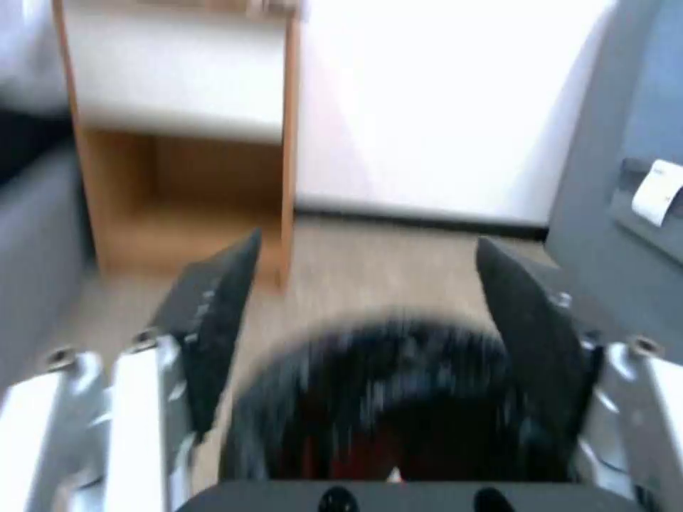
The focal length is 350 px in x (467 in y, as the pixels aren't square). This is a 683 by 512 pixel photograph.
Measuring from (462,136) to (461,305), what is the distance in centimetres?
40.3

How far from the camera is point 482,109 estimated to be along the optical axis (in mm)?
997

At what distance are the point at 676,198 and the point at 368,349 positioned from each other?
784mm

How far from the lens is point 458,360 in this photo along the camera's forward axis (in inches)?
11.92

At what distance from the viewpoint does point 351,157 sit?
1.02 m

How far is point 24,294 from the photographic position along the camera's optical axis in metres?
0.54

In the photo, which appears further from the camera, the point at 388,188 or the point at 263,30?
the point at 388,188

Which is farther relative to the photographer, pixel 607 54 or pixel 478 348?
pixel 607 54

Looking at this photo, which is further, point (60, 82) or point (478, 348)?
point (60, 82)

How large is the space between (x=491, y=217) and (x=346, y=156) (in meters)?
0.49

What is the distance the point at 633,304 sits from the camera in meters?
0.79

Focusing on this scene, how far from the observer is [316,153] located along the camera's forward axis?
1.02 metres

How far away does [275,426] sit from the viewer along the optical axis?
8.60 inches

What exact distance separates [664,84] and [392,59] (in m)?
0.66

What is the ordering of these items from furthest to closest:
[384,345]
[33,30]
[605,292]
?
[605,292]
[33,30]
[384,345]

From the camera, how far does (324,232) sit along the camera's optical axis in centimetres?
103.2

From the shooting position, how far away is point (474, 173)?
1.06 metres

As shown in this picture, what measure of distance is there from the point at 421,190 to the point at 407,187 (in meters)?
0.05

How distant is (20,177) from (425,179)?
93.8 centimetres

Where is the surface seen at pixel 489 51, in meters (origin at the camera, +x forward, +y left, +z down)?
(0.945, -0.406, -0.419)

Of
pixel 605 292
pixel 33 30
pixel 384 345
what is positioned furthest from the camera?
pixel 605 292

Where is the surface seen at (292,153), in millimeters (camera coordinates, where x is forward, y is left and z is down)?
(743, 104, -163)

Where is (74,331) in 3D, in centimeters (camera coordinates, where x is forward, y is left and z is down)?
(63.2, 48.9, 10.5)
